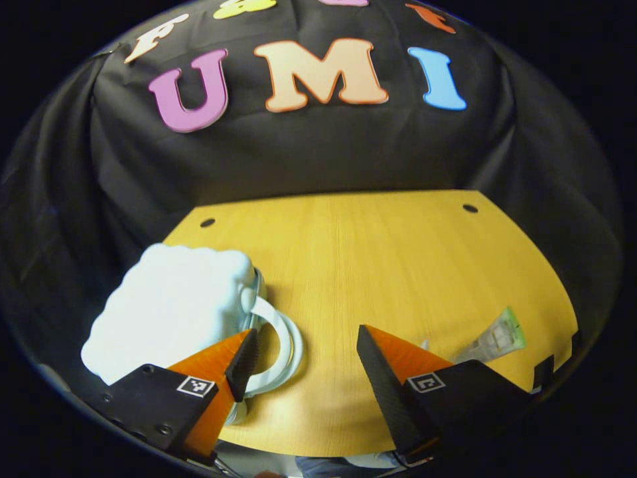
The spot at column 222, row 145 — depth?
56.1 cm
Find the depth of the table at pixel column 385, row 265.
42.4 cm
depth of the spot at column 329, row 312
34.4 cm
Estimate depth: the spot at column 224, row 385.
7.0 cm
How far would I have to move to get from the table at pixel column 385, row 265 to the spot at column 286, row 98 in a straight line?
55.7 cm
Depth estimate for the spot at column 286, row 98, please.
46.8 cm
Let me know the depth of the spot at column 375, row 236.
50.3 cm
